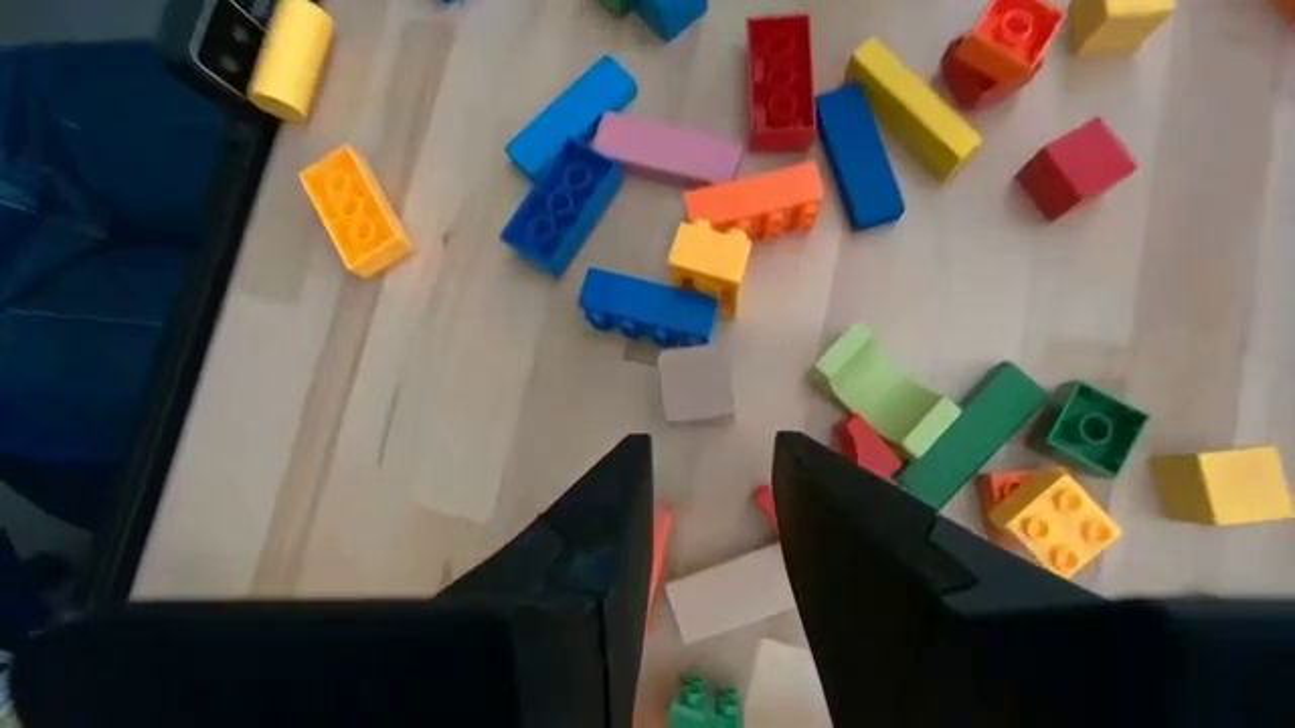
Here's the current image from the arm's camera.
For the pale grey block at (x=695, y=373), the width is 3.3 cm.
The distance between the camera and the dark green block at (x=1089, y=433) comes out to 29.2 cm.
